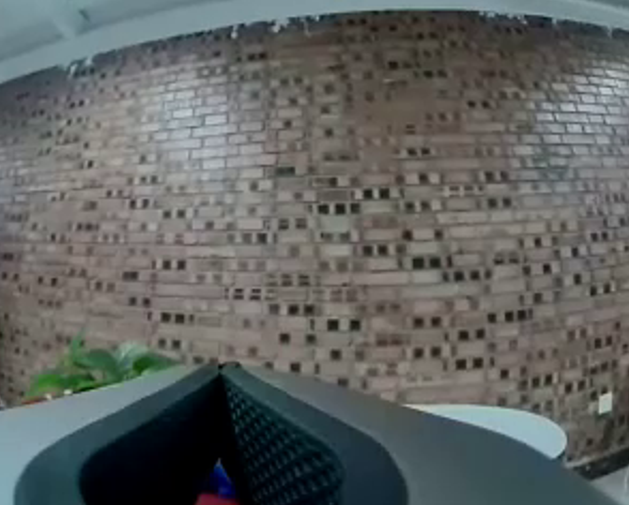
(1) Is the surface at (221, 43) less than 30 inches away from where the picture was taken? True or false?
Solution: false
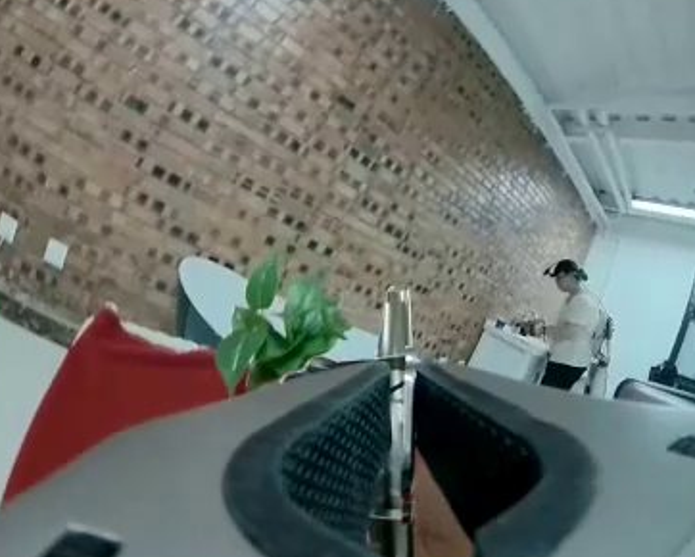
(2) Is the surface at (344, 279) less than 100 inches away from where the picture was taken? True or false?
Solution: true
